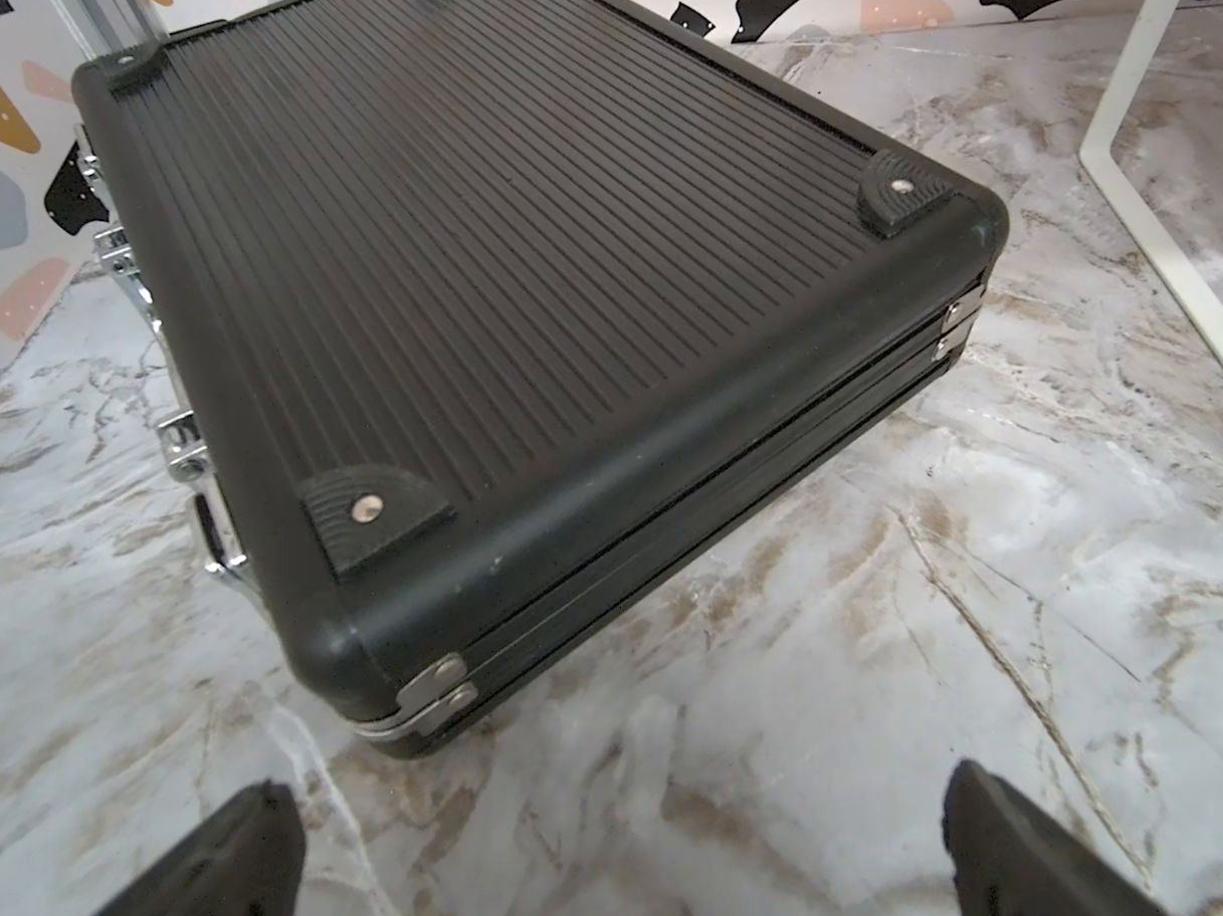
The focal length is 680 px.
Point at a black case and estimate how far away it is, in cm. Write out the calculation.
Location: (545, 277)
Edge pixels: (197, 428), (928, 160)
Size in the image = √((928 − 197)² + (428 − 160)²) = 779 px
Physical size ≈ 20.2 cm
Distance from the camera = focal length × physical size / size in the image = 680 × 20.2 / 779 = 17.6 cm
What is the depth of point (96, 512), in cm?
21.9
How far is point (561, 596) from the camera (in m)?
0.150
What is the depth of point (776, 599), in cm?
18.2
